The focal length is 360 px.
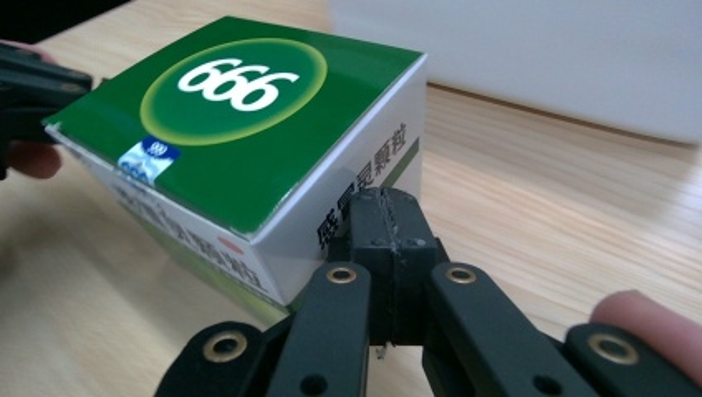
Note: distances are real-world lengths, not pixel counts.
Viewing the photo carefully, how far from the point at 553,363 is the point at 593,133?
0.170 m

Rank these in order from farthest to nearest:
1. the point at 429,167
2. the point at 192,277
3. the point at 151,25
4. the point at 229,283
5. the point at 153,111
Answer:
the point at 151,25
the point at 429,167
the point at 192,277
the point at 229,283
the point at 153,111

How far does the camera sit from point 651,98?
0.521 feet

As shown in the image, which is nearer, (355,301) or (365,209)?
(355,301)

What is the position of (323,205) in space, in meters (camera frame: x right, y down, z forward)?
(-0.006, 0.002, 0.082)

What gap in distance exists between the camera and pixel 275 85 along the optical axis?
112 mm

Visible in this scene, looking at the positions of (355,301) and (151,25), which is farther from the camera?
(151,25)

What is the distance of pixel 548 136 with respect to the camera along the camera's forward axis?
0.597 feet

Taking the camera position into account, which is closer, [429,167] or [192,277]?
[192,277]

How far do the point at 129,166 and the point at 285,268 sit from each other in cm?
5.2

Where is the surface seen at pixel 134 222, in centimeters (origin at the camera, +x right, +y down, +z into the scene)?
(-10.5, 1.2, 17.5)

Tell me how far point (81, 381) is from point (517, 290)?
6.33 inches

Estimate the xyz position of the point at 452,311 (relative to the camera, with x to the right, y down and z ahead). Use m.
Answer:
(0.017, 0.019, 0.061)

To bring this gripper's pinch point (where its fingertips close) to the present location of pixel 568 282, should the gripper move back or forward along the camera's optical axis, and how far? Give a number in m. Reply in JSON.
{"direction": "forward", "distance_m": 0.019}

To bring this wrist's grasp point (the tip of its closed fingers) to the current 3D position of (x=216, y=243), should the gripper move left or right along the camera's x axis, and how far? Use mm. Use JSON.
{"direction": "left", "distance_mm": 44}

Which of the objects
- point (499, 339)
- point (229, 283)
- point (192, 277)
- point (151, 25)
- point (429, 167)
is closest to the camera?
point (499, 339)

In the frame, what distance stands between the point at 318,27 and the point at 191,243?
24.3 cm

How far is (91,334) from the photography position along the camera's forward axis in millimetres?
139

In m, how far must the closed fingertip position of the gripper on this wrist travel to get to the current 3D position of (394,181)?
0.020

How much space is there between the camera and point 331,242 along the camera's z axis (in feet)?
0.293

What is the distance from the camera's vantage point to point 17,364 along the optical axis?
135 millimetres

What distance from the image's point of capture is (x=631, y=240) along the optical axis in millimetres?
139

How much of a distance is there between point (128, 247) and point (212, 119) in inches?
3.91

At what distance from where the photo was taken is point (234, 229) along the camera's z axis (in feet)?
0.260

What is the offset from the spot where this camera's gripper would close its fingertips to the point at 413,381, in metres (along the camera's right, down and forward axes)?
(0.011, 0.053, 0.003)

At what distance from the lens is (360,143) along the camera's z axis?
0.329 feet

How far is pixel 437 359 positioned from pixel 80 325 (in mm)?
145
